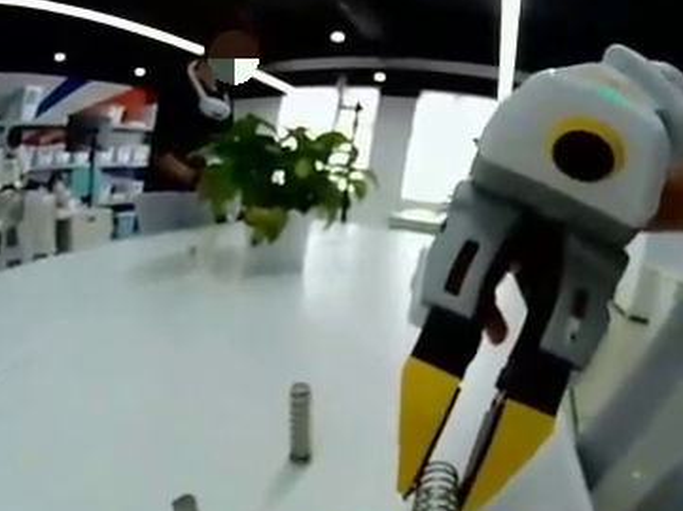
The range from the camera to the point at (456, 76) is 182 in.
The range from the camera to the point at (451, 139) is 185 in.
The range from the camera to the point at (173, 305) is 23 in.
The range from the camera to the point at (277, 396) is 13 in.
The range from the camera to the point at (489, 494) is 4 in.
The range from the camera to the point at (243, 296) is 26 in.
